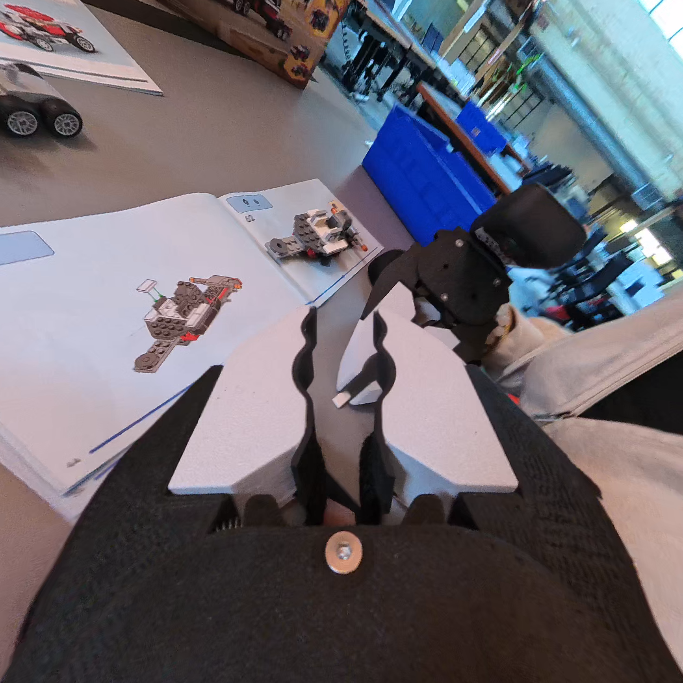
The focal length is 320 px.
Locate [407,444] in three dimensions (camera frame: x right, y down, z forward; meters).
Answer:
(0.015, 0.023, 0.071)

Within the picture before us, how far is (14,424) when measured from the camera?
0.13 meters

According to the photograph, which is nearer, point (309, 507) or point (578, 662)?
point (578, 662)

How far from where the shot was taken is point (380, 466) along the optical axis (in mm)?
215

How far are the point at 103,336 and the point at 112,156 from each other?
0.497 feet

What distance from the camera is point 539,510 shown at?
0.192ft

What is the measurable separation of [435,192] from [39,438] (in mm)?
506

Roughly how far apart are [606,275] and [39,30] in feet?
11.76

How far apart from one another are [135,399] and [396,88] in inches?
238.00

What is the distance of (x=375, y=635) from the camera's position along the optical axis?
4.2 centimetres

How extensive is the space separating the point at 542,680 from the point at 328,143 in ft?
1.95

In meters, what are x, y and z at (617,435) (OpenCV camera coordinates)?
(0.162, 0.055, 0.184)

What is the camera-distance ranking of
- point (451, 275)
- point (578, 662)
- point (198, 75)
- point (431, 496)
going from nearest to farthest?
point (578, 662) → point (431, 496) → point (451, 275) → point (198, 75)

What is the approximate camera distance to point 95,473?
0.14m

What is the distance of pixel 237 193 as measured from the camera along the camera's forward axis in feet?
0.96

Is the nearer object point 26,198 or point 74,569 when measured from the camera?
point 74,569

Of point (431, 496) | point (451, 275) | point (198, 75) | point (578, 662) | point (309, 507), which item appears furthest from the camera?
point (198, 75)

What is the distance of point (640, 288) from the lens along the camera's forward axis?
164.03 inches

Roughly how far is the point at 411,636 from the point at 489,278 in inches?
9.10

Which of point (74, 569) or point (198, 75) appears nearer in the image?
point (74, 569)

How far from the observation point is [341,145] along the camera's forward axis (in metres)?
0.54

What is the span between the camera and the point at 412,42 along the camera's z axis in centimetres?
332.0

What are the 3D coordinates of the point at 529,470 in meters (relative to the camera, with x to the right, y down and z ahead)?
(0.039, 0.026, 0.065)
